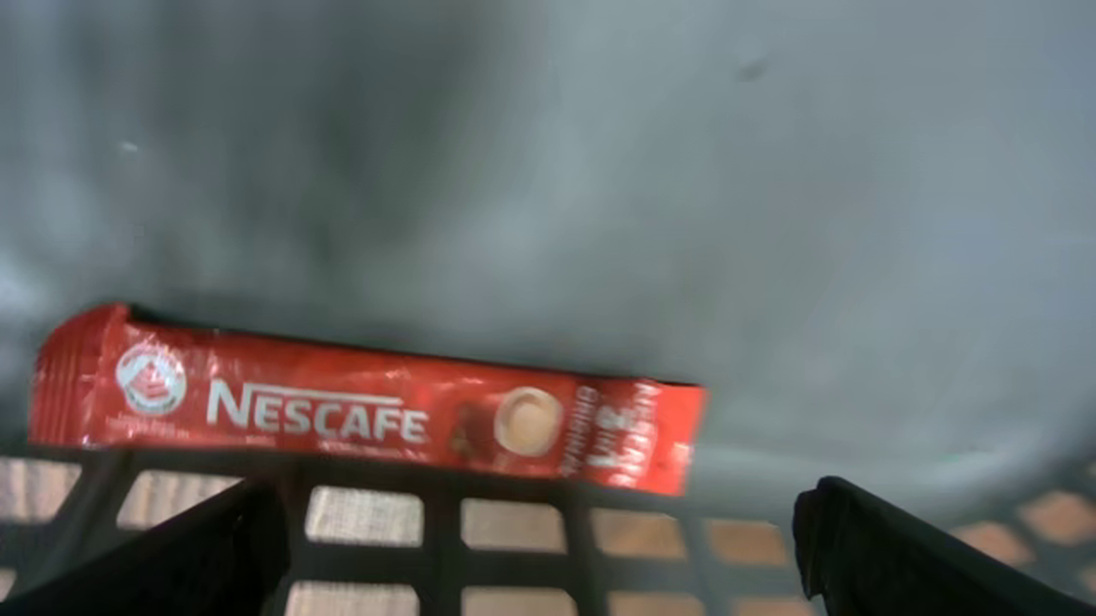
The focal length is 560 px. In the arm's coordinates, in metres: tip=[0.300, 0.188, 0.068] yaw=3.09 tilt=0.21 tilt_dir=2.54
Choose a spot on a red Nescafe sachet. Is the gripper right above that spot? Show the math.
Red Nescafe sachet: pixel (370, 420)
Spot straight below the gripper: (509, 337)
Error right in the picture ≈ -0.034 m
Error up in the picture ≈ -0.012 m
Picture right, in the arm's axes = (cos(yaw), sin(yaw)) = (cos(3.09), sin(3.09)) = (-0.999, 0.052)
Picture up, in the arm's axes = (-sin(yaw), cos(yaw)) = (-0.052, -0.999)
Move = error right · picture right + error up · picture up = -0.034 · (-0.999, 0.052) + (-0.012) · (-0.052, -0.999) = (0.035, 0.010) m
Target = tip + move = (0.300, 0.188) + (0.035, 0.010) = (0.335, 0.198) m
Length of the move = √(0.035² + 0.010²) = 0.036 m
Lined up (within 0.02 m)? 0.036 ≥ 0.02, so no
